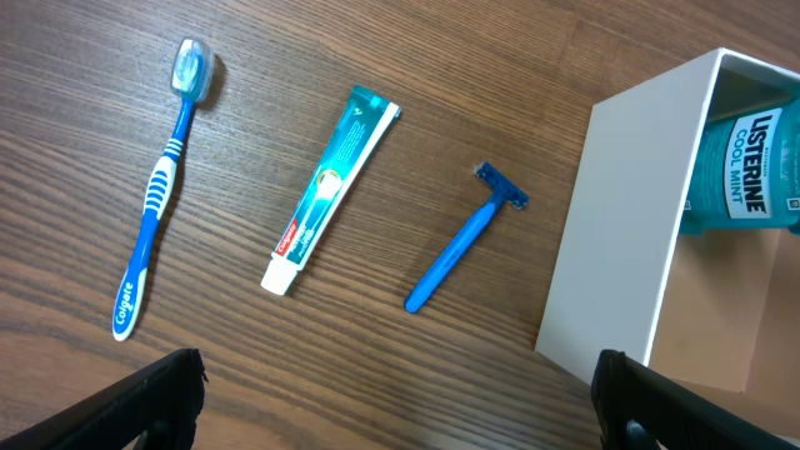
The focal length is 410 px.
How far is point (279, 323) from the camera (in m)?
0.263
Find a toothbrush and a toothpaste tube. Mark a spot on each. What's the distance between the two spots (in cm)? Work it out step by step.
Toothbrush: at (156, 201), depth ≈ 24.1 cm
Toothpaste tube: at (331, 188), depth ≈ 25.2 cm
Offset in the image plane ≈ 10.4 cm
Depth offset = 25.2 − 24.1 = 1.1 cm
Distance = √(offset in the image plane² + depth offset²) = √(10.4² + 1.1²) = 10.5 cm
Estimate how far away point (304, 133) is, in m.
0.265
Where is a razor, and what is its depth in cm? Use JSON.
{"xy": [463, 244], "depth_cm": 26.7}
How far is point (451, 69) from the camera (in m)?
0.279
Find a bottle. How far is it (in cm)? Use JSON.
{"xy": [750, 169], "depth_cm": 21.0}
